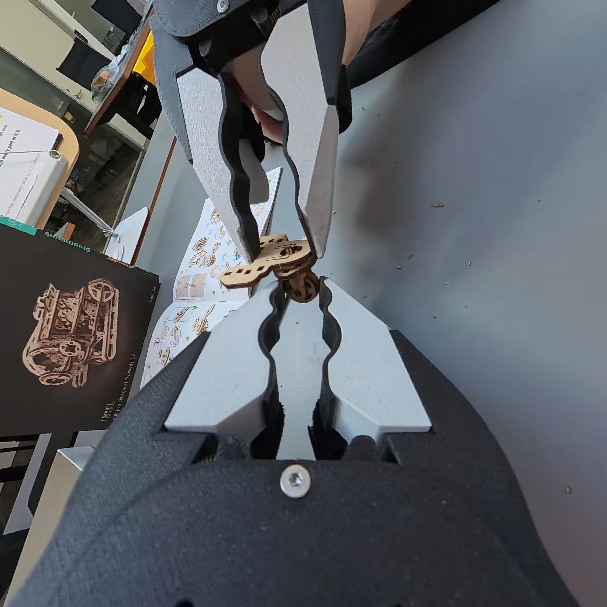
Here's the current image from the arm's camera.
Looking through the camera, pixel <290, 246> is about 13.9 cm away.
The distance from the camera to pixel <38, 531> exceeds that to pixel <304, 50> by 18.0 cm.
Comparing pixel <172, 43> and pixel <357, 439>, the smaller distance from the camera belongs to pixel <357, 439>.
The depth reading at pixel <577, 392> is 10.4 cm.
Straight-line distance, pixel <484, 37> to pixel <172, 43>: 20.9 cm.
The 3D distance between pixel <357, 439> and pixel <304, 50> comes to 14.7 cm.
